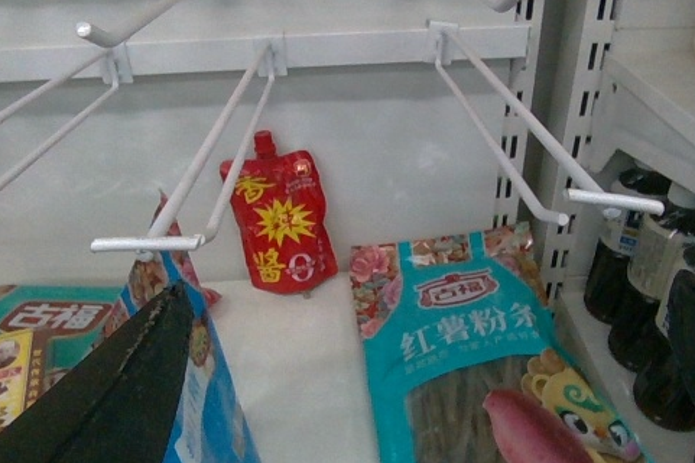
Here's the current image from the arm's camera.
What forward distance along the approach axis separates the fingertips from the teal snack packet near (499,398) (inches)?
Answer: 8.5 inches
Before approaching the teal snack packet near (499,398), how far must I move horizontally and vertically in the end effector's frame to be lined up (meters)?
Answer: right: 0.089 meters, down: 0.292 meters
